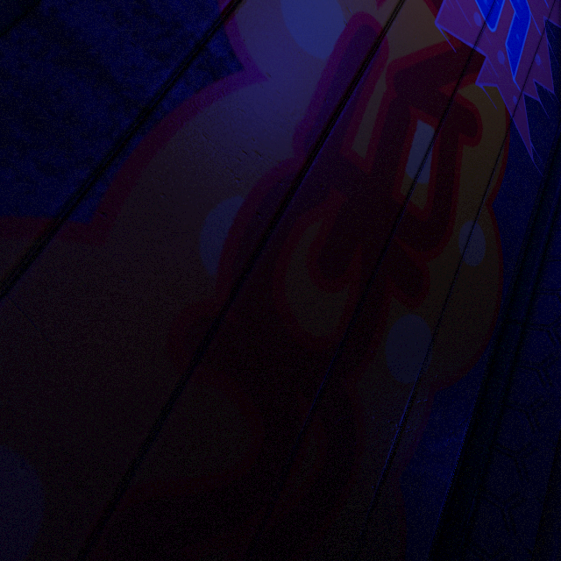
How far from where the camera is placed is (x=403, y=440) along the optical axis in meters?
2.26

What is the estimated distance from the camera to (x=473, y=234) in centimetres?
272

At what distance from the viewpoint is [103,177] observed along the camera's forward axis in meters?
1.35

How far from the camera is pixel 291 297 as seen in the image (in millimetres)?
1804

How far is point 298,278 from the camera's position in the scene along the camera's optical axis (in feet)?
6.00

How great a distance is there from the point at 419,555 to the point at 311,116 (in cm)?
354

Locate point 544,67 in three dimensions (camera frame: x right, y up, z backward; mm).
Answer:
(3233, 2611, -3432)

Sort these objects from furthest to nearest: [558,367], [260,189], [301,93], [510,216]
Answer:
[510,216], [558,367], [301,93], [260,189]

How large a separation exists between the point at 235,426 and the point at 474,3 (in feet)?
14.3

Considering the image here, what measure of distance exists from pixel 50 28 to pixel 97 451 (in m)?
1.95

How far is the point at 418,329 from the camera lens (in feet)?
7.71

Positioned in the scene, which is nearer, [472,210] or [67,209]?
[67,209]

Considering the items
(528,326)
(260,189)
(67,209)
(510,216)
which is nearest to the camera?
(67,209)

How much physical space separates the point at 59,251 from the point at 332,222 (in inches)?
61.1

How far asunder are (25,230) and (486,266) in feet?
11.6

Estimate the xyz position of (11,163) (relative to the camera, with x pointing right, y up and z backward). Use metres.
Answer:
(-1.15, 0.50, -1.20)

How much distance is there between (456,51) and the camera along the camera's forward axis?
8.61 ft

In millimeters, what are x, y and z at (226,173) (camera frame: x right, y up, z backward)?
(-311, 620, -1619)

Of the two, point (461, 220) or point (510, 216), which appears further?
point (510, 216)

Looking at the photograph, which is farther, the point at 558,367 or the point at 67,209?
the point at 558,367

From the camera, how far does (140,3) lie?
4.68 feet

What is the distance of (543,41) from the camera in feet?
11.2

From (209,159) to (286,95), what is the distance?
0.70 metres
